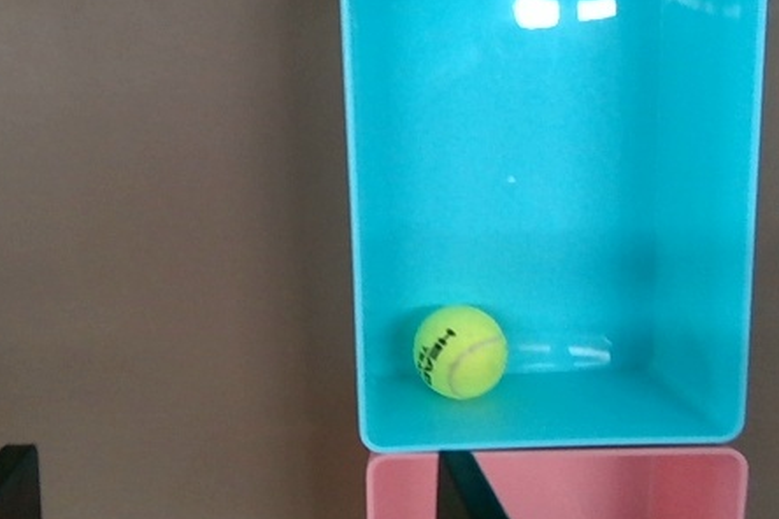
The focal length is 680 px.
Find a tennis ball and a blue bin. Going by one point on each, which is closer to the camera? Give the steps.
Tennis ball: at (458, 353), depth ≈ 47.2 cm
Blue bin: at (723, 146), depth ≈ 41.3 cm
Comparison: 41.3 < 47.2
Answer: blue bin
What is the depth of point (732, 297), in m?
0.412
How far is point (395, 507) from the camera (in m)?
0.546
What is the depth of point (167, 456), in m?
0.556
